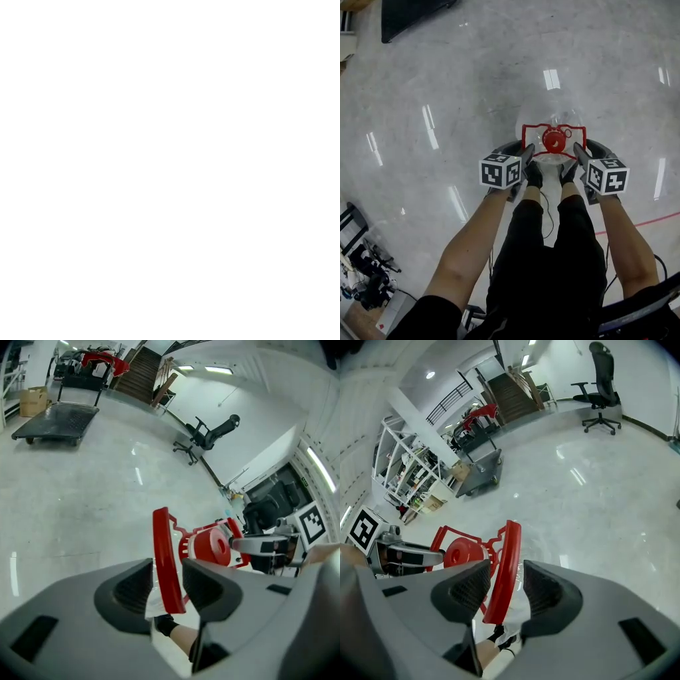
Prompt: Please tell me the depth of the spot at pixel [210, 455] as seen from the camera. Measure in inches. Reply in plain English.
Response: Depth: 93 inches.

Prompt: Estimate how far the spot at pixel [83, 557] lies from the spot at pixel [201, 504] in the physical scene. Measure in inches. Reply in plain English.
Response: Just about 51 inches.

Prompt: The spot at pixel [83, 557] — depth? Measure in inches. Reply in plain English.
Response: 15 inches.

Prompt: how far away is the spot at pixel [222, 511] from the camera in this shot
Measure in inches. Reply in plain English.
Response: It's about 66 inches away.

Prompt: Depth to the spot at pixel [201, 504], please. Measure in inches. Reply in plain English.
Response: It's roughly 51 inches from the lens.

